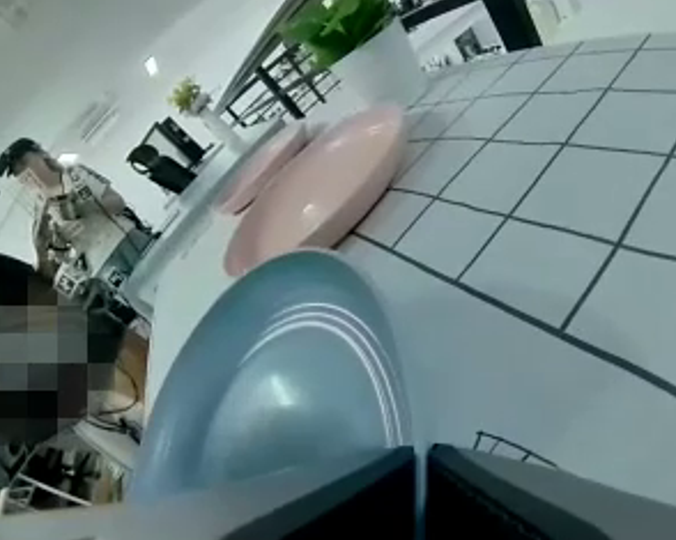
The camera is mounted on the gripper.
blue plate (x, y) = <258, 382>
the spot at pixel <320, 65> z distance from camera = 404 mm.
